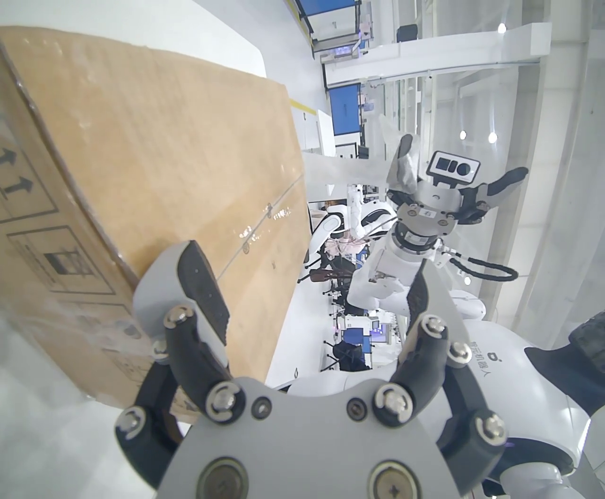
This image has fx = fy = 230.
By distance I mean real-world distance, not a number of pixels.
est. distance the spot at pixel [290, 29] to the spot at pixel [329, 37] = 196 centimeters
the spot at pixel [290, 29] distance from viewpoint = 320 centimeters
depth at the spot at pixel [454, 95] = 518 centimeters
